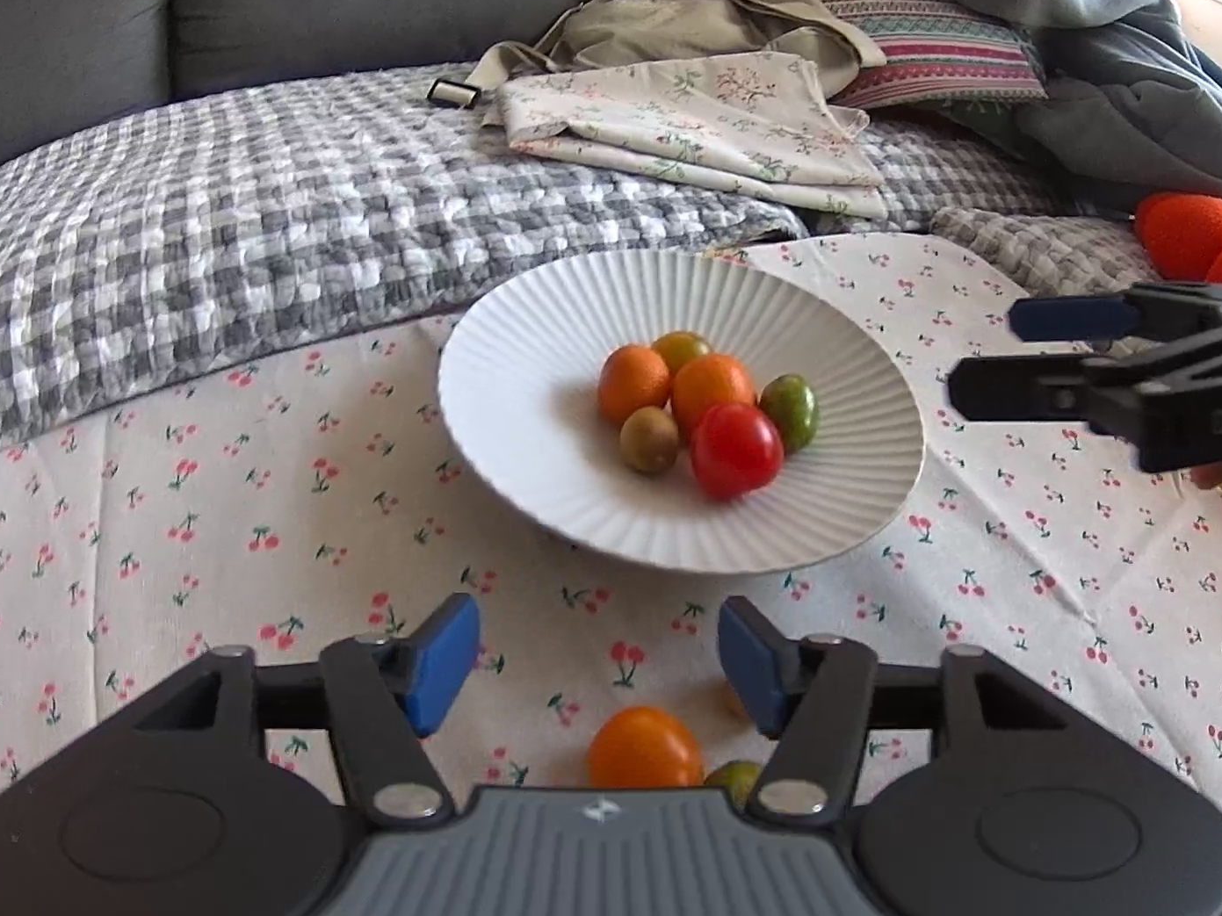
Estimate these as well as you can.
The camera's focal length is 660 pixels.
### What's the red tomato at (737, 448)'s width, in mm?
It's about 36 mm across.

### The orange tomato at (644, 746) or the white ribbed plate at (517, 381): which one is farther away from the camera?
The white ribbed plate, I'd say.

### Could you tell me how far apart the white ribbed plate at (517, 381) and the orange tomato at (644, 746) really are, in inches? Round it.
approx 7 in

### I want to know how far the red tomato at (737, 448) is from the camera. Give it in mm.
Close to 248 mm.

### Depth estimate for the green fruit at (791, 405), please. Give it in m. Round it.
Somewhere near 0.28 m.

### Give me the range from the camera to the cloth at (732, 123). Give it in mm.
Roughly 518 mm from the viewpoint.

